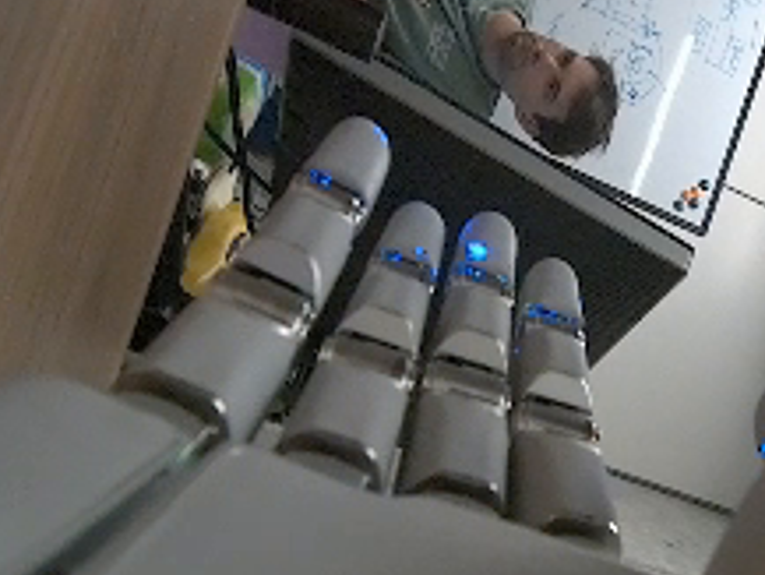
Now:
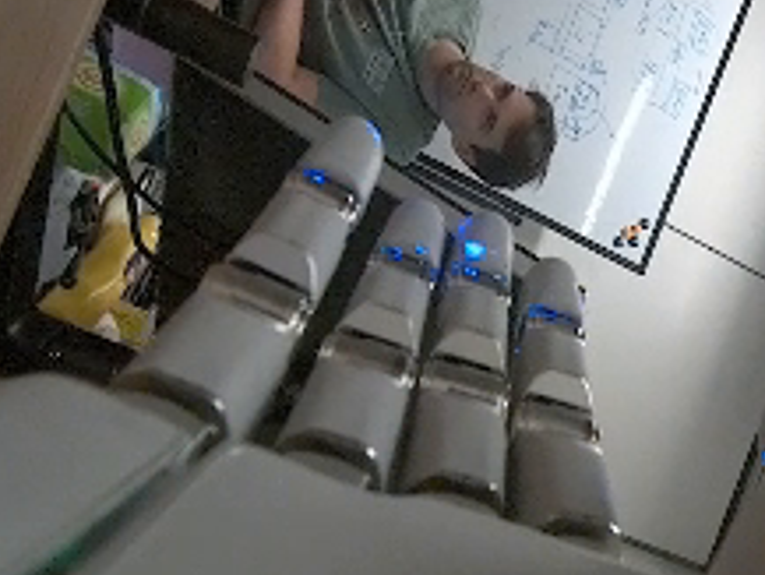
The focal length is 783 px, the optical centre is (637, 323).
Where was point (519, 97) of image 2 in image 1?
[581, 63]
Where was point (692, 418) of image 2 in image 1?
[757, 378]
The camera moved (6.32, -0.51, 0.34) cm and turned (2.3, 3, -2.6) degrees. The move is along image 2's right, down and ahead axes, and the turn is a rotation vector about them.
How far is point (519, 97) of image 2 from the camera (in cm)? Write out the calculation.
In image 1: (581, 63)
Lens distortion: small, but non-square pixels can throw off triangulation
Depth ≈ 158.0 cm
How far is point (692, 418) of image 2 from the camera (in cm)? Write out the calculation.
In image 1: (757, 378)
Lens distortion: small, but non-square pixels can throw off triangulation
Depth ≈ 241.7 cm
